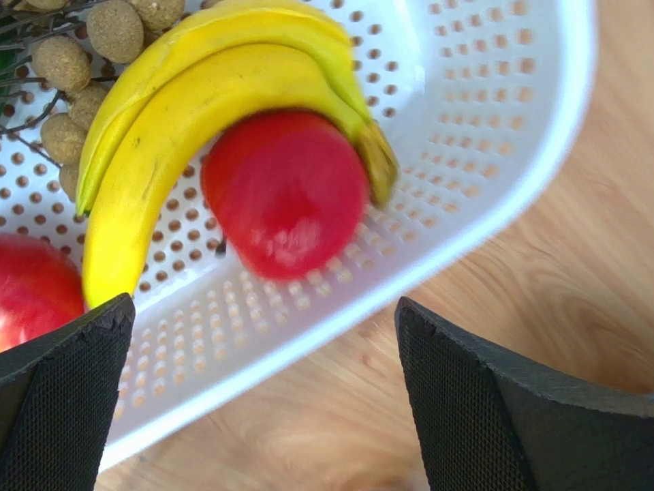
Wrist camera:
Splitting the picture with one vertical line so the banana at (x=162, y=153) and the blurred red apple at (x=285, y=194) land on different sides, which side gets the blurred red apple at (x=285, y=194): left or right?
right
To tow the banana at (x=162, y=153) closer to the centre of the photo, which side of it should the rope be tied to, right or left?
right
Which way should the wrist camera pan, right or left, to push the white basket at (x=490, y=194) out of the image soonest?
left
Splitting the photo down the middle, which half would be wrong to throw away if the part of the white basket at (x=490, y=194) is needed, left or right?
right
